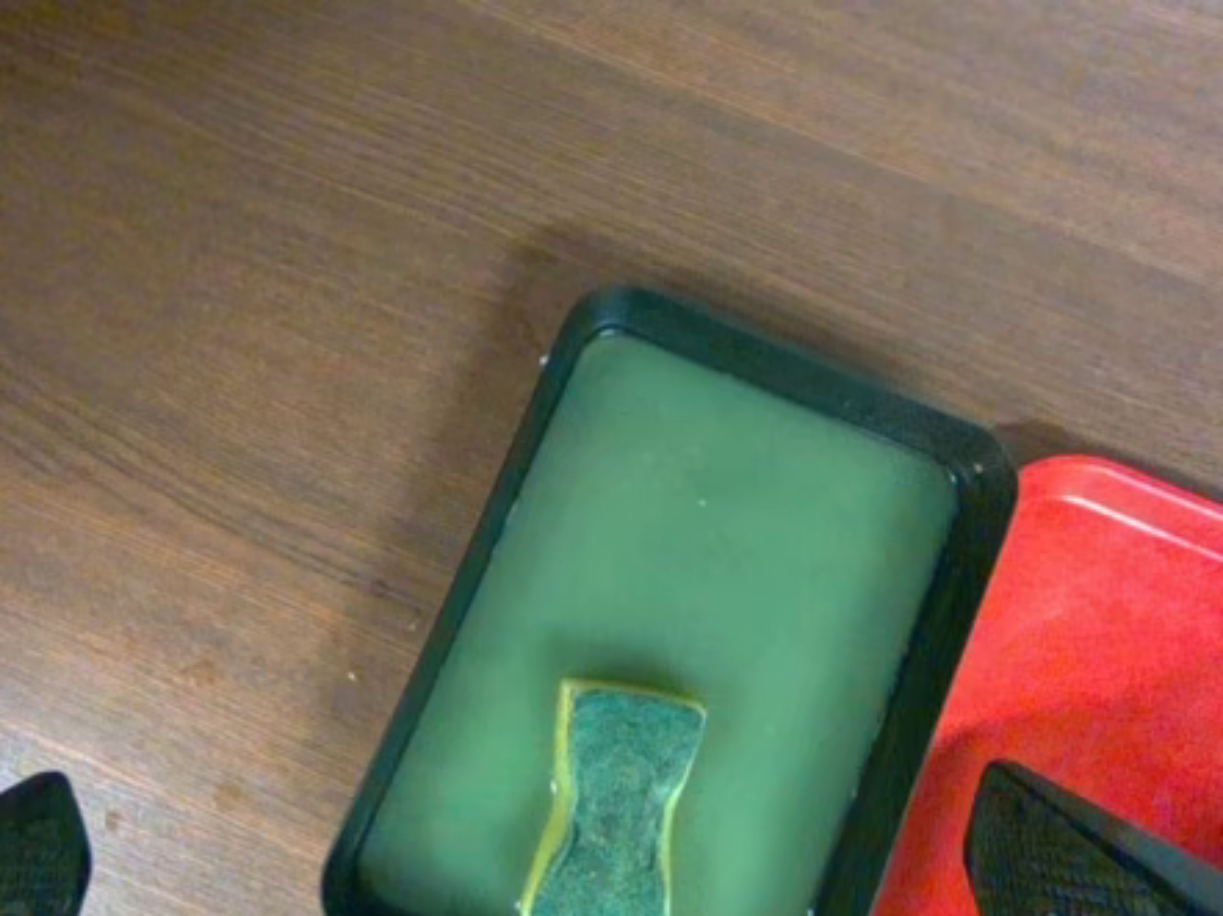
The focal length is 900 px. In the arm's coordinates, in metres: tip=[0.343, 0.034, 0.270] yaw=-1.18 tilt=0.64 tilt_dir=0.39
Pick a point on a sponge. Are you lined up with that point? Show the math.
Sponge: at (596, 900)
Spot straight below the gripper: (528, 708)
Offset right in the picture ≈ 0.026 m
Offset up in the picture ≈ -0.068 m
Picture right, in the arm's axes = (cos(yaw), sin(yaw)) = (cos(-1.18), sin(-1.18)) = (0.381, -0.925)
Picture up, in the arm's axes = (-sin(yaw), cos(yaw)) = (0.925, 0.381)
Move = offset right * picture right + offset up * picture up = 0.026 * (0.381, -0.925) + (-0.068) * (0.925, 0.381) = (-0.053, -0.050) m
Target = tip + move = (0.343, 0.034) + (-0.053, -0.050) = (0.290, -0.016) m
Length of the move = sqrt((-0.053)^2 + (-0.050)^2) = 0.073 m
Lined up (within 0.02 m)? 0.073 >= 0.02, so no
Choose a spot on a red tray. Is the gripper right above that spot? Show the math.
Red tray: at (1185, 673)
Spot straight below the gripper: (528, 708)
Offset right in the picture ≈ 0.275 m
Offset up in the picture ≈ 0.016 m
Picture right, in the arm's axes = (cos(yaw), sin(yaw)) = (cos(-1.18), sin(-1.18)) = (0.381, -0.925)
Picture up, in the arm's axes = (-sin(yaw), cos(yaw)) = (0.925, 0.381)
Move = offset right * picture right + offset up * picture up = 0.275 * (0.381, -0.925) + 0.016 * (0.925, 0.381) = (0.120, -0.248) m
Target = tip + move = (0.343, 0.034) + (0.120, -0.248) = (0.463, -0.214) m
Length of the move = sqrt(0.120^2 + (-0.248)^2) = 0.276 m
Lined up (within 0.02 m)? 0.276 >= 0.02, so no
